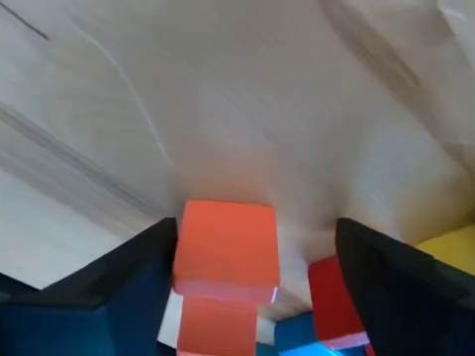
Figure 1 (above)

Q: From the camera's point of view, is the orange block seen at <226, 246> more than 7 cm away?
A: Yes
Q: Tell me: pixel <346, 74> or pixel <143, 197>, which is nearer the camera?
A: Pixel <346, 74>, by the look of it.
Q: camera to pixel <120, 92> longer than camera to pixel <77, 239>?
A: No
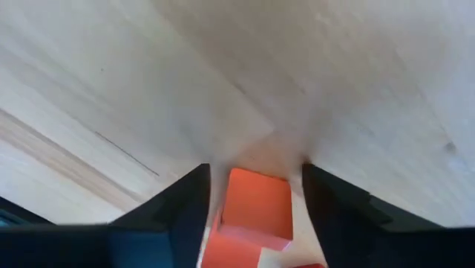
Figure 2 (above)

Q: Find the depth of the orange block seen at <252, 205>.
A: Estimated at 9.7 cm.
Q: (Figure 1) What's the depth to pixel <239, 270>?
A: It's roughly 8.8 cm from the lens.
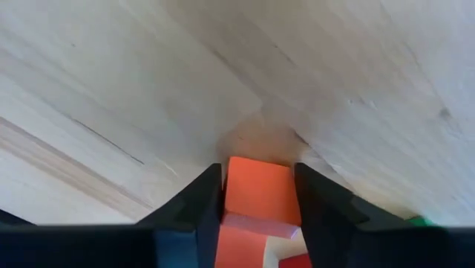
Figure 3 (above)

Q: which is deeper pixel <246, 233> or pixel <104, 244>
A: Pixel <246, 233> lies farther out.
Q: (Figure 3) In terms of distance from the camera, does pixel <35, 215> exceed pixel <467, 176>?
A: Yes
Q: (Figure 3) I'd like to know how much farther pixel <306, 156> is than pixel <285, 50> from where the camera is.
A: Estimated 2.6 cm.
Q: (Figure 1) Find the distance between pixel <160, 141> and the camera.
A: Maybe 9.0 cm.
